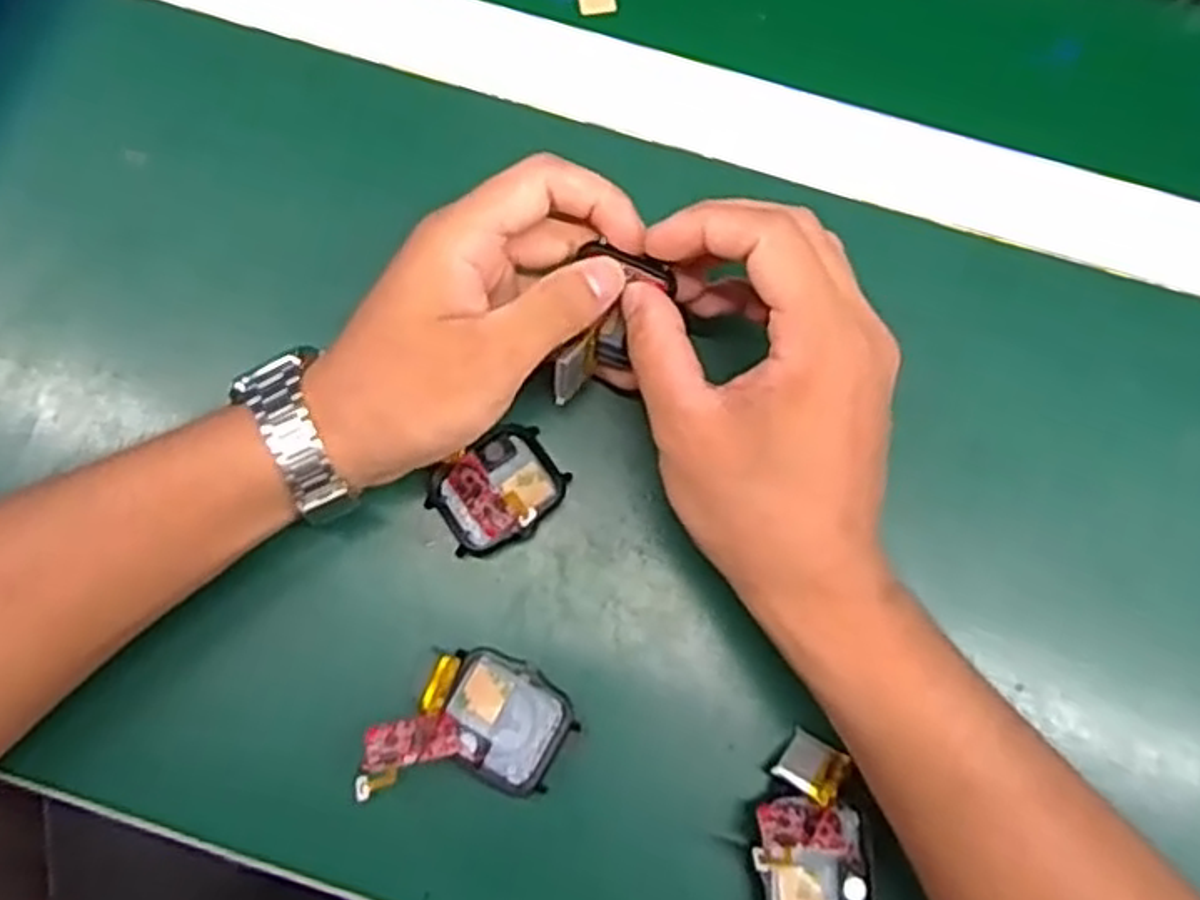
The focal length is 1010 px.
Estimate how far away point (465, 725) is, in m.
0.332
